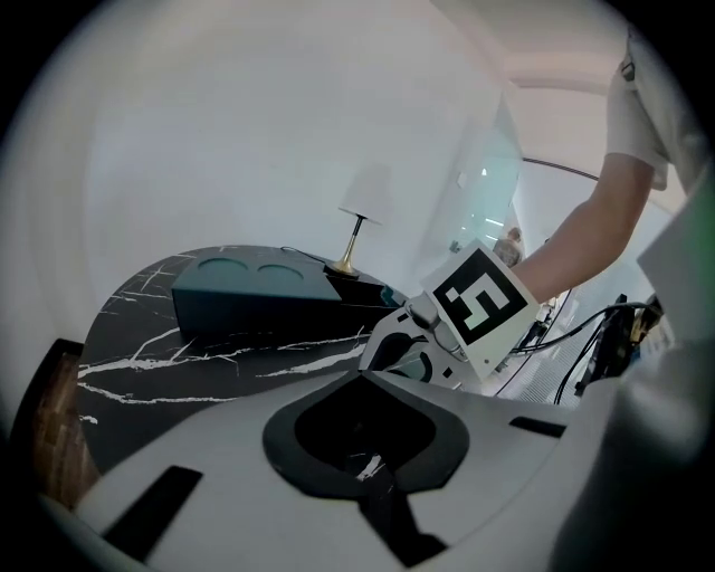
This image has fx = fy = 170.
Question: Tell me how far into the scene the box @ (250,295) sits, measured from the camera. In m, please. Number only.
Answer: 0.198

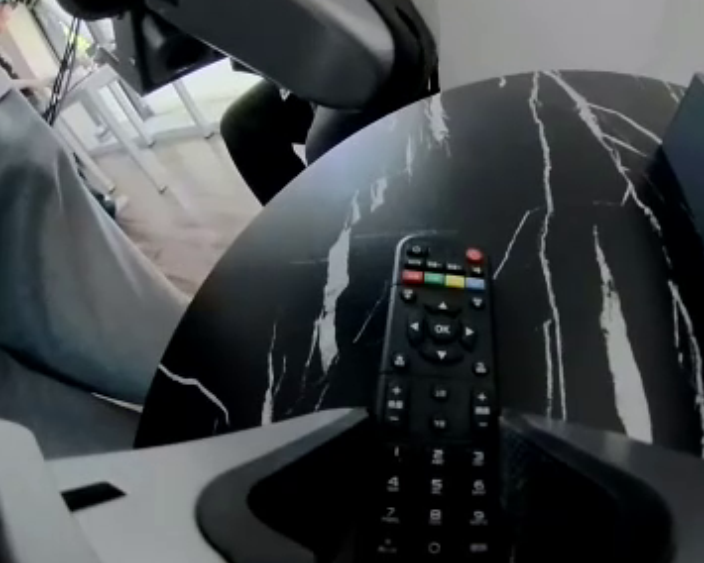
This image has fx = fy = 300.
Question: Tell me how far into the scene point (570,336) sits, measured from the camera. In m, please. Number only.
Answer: 0.114

